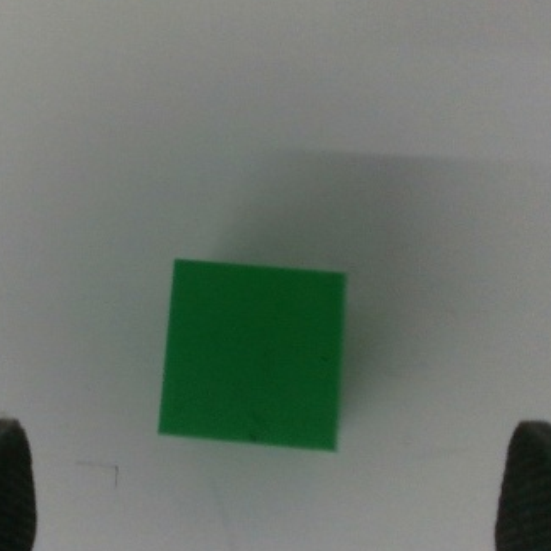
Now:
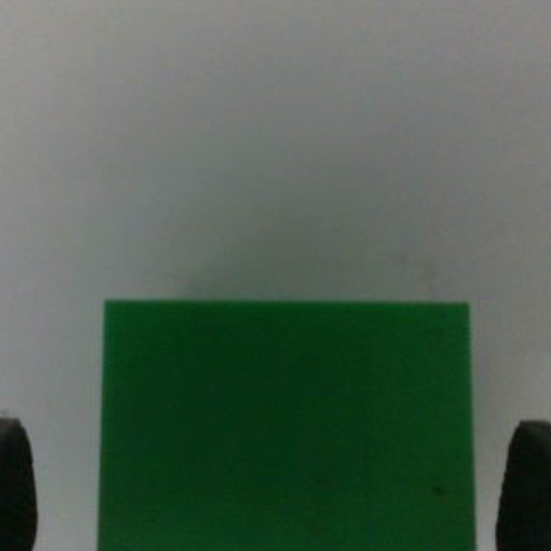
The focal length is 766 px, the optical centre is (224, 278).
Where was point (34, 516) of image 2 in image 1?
on the gripper
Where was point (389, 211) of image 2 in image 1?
[329, 228]
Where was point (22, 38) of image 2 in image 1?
[135, 117]
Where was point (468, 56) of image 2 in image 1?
[381, 146]
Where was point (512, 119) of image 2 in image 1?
[402, 183]
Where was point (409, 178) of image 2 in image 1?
[342, 211]
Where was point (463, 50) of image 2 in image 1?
[378, 142]
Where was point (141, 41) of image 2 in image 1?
[200, 124]
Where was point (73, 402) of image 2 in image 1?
[146, 318]
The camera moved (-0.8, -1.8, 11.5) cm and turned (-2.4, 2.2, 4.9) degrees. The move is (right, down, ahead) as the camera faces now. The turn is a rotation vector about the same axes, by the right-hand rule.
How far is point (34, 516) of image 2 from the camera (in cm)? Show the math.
Match in image 1: it moves with the camera, so can't triangulate
Depth ≈ 12.0 cm
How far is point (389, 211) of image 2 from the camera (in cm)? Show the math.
Match in image 1: (329, 228)
Lens distortion: small
With the camera's turn undone = (329, 228) rotated by (2.4, -2.2, -4.9) degrees = (294, 188)
Shift in x = 294 - 389 = -95 px
Pixels from centre = 294 - 224 = 70 px
Depth = (focal length * move right - pixels from centre * move ahead) / shift = (766 * (-0.8) - 70 * 11.5) / (-95) = (-612.8 - 805) / (-95) = -1417.8 / (-95) = 14.9 cm
